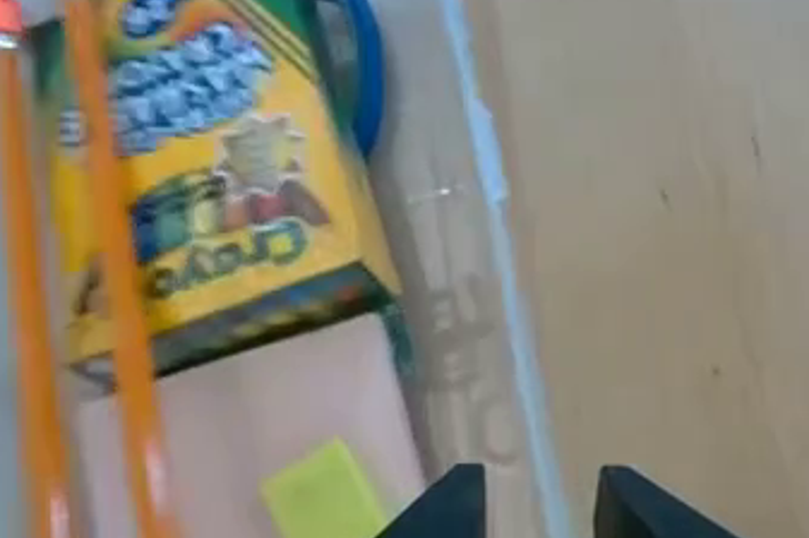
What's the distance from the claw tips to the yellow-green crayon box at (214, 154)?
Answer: 12.2 centimetres
